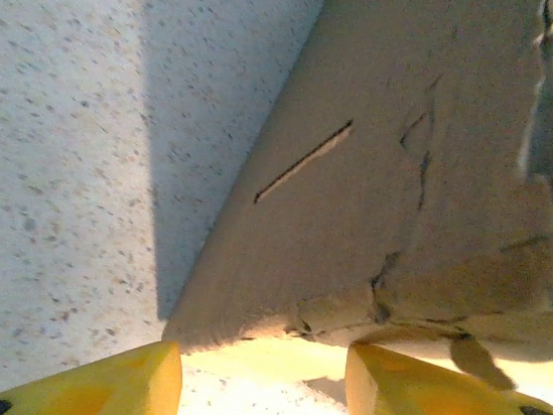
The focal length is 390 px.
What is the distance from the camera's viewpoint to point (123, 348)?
158 millimetres

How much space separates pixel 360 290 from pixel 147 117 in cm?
16.1

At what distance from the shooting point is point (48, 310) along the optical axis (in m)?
0.146

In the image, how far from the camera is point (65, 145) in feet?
0.554

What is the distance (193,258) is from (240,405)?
0.072 m

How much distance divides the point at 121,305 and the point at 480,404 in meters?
0.140

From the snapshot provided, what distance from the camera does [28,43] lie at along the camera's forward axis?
172mm

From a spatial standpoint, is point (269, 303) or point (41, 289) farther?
point (41, 289)

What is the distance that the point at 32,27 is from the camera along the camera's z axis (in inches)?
6.92

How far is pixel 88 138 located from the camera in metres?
0.176

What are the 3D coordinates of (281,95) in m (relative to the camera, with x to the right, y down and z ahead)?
(0.003, -0.070, 0.247)

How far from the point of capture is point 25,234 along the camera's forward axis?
149 millimetres

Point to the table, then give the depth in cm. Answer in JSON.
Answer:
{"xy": [36, 181], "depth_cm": 15.7}

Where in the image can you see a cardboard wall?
(389,181)

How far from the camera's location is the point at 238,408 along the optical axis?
0.179m

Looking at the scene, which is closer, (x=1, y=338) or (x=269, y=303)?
(x=269, y=303)

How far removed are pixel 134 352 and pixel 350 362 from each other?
48mm

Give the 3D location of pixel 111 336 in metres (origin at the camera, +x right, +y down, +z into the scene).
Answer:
(-0.068, 0.053, 0.156)

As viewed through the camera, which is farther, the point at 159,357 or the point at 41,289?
the point at 41,289
